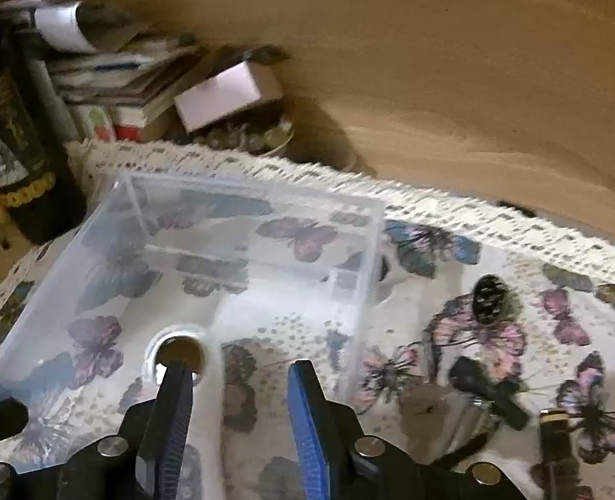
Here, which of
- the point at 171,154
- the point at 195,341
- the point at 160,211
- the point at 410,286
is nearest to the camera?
the point at 195,341

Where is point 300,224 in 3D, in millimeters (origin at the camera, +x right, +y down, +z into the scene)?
(-4, -15, 228)

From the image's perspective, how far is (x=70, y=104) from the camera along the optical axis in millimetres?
269

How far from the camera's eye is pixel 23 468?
155 millimetres

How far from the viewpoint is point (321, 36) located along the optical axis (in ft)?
1.014

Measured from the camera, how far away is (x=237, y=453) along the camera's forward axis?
0.182m

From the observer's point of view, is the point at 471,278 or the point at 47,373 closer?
the point at 47,373

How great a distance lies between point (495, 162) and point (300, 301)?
0.239 metres

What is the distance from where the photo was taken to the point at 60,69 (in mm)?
257

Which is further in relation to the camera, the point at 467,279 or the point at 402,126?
the point at 402,126

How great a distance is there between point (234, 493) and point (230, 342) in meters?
0.092

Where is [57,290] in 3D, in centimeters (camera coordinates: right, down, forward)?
(-13.0, 2.0, 17.4)

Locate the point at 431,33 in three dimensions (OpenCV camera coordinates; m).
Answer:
(0.111, -0.179, 0.283)

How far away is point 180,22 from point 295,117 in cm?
14.8

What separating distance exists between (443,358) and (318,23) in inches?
10.99

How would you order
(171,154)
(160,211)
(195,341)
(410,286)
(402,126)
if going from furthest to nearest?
(402,126), (171,154), (410,286), (160,211), (195,341)

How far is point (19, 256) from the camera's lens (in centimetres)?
28.9

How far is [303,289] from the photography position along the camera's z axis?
0.856 feet

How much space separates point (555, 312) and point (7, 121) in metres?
0.434

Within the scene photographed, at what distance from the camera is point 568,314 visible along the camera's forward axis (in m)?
0.251

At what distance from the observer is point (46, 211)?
0.914ft
